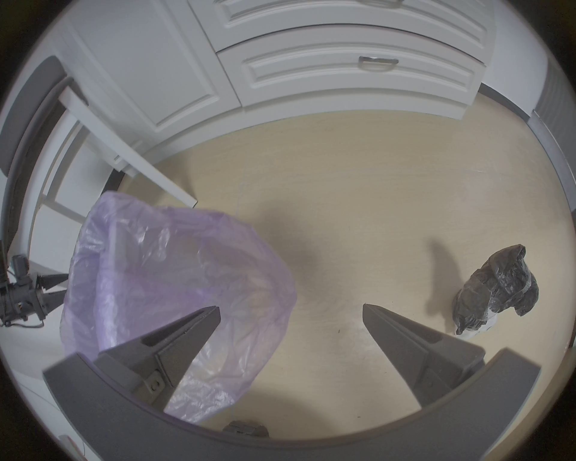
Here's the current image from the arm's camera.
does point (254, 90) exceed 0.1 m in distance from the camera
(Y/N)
Y
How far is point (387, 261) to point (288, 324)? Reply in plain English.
The estimated distance from point (288, 324) to point (387, 261) is 0.207 m.
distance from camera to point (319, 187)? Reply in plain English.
Point (319, 187) has a depth from the camera of 0.326 m.
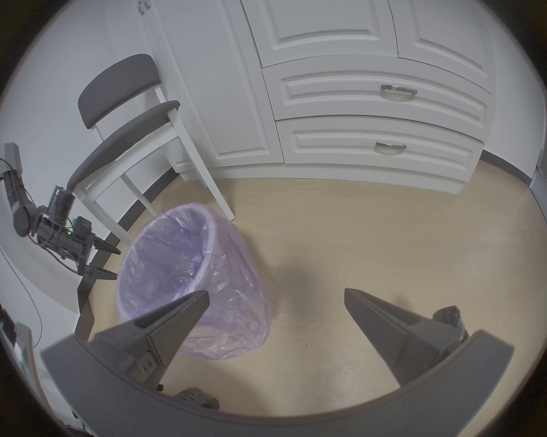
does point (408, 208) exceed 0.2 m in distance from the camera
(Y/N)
Y
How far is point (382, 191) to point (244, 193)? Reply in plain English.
The estimated distance from point (244, 193) to point (382, 191) is 0.586 m.
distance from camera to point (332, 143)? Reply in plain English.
Point (332, 143) has a depth from the camera of 0.467 m.
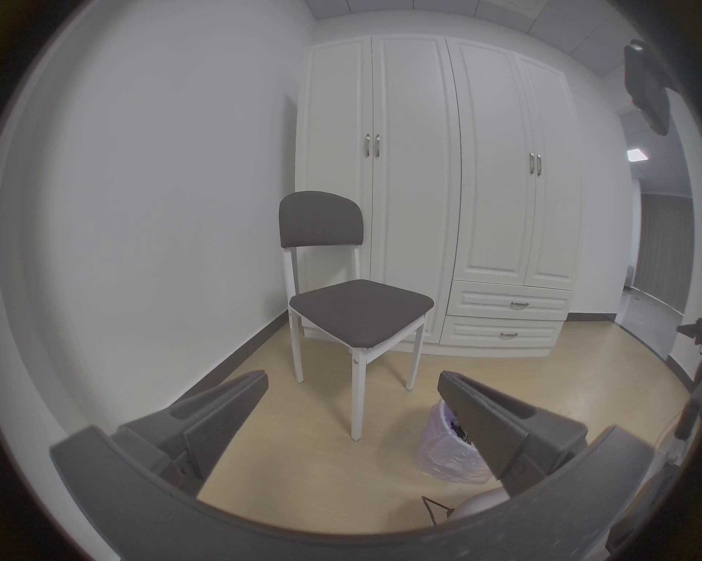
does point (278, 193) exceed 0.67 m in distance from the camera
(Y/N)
Y
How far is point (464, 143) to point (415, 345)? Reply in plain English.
The estimated distance from point (415, 345) to point (464, 143) is 0.906 m.
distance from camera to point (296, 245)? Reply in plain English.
Point (296, 245) has a depth from the camera of 0.641 m.
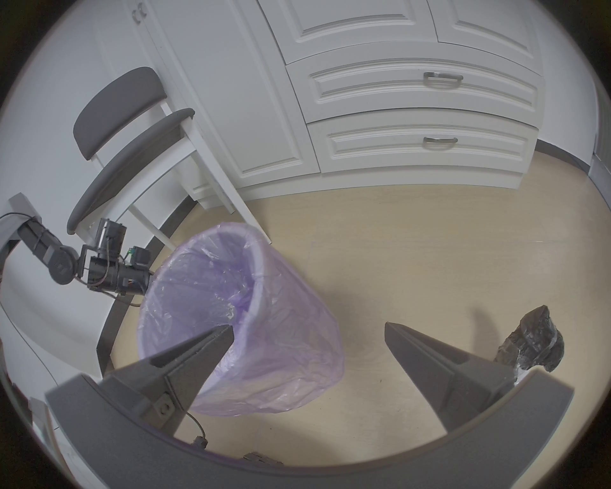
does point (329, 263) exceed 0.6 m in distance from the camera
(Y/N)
N
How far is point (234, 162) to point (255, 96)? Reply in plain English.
The estimated distance from point (255, 96) to point (234, 162) is 0.289 m.
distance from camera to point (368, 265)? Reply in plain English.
Point (368, 265) has a depth from the camera of 0.386 m.
